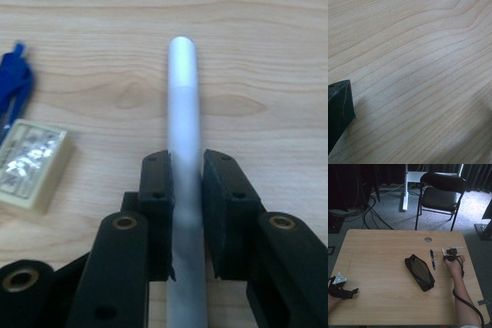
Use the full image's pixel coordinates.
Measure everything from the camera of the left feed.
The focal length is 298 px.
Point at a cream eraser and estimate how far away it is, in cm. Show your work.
Location: (26, 164)
Edge pixels: (9, 204), (44, 125)
Span in pixels = sqrt((44 - 9)**2 + (204 - 125)**2) = 86 px
Real span ~ 3.1 cm
Depth = focal length * real span / span in pixels = 298 * 3.1 / 86 = 10.7 cm
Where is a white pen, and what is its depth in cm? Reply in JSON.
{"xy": [183, 103], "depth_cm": 10.9}
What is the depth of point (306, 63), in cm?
13.2
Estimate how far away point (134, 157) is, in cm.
11.9
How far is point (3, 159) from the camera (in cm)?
10.8
